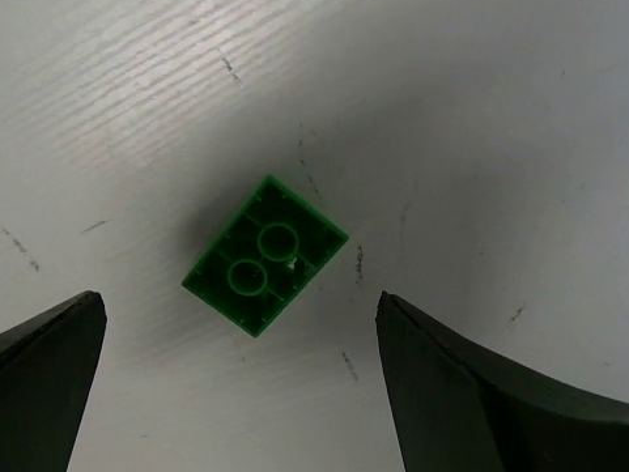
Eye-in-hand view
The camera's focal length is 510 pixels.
Seen from the camera, the green lego lies at a depth of 16.3 cm.
The real-world width of the green lego is close to 3.2 cm.
